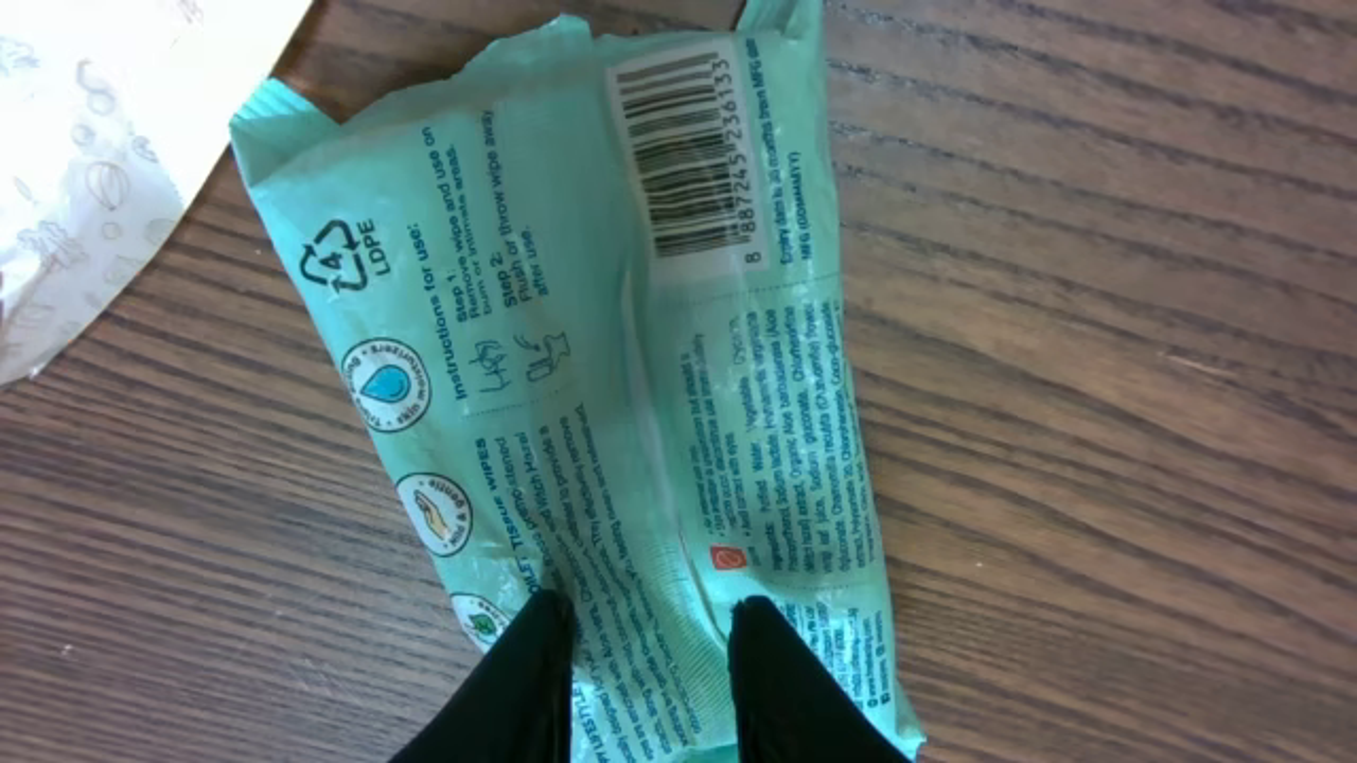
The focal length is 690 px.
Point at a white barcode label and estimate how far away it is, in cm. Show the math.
Pixel: (675, 87)
Endpoints: (669, 52), (711, 277)
Apparent size = √((711 − 669)² + (277 − 52)²) = 229 px
Real size ≈ 2.8 cm
Depth = focal length × real size / apparent size = 690 × 2.8 / 229 = 8.4 cm
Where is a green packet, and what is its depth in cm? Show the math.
Pixel: (554, 229)
Endpoints: (374, 436), (849, 371)
Apparent size = √((849 − 374)² + (436 − 371)²) = 479 px
Real size ≈ 6.4 cm
Depth = focal length × real size / apparent size = 690 × 6.4 / 479 = 9.2 cm
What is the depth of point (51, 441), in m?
0.121
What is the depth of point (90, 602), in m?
0.131
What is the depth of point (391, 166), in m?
0.080
